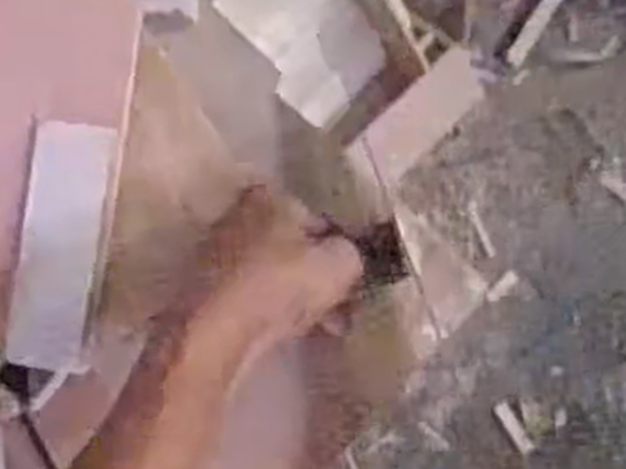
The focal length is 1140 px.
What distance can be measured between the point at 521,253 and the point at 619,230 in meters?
0.12

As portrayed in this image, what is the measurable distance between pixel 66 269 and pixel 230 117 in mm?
117

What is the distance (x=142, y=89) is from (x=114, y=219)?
66mm

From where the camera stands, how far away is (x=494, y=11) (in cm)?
134.9

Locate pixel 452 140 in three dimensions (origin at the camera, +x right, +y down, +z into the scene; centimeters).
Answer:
(16.3, -10.9, 137.2)

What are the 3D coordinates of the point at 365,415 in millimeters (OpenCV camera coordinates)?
(62, 216, 1352)

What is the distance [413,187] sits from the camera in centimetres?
134.0

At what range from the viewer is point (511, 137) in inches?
54.51

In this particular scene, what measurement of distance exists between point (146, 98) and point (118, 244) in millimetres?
74

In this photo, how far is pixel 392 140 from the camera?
1.29m

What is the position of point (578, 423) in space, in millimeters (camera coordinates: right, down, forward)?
(311, 223, 1349)

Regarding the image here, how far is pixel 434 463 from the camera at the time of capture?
1342 mm

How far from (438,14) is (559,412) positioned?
48.2 centimetres

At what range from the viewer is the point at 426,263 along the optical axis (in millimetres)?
1371

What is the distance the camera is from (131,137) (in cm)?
56.9

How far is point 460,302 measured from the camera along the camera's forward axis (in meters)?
1.37

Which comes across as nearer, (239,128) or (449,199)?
(239,128)

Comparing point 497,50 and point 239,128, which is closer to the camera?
point 239,128

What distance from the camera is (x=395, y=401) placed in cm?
134.8

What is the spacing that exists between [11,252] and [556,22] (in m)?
0.95
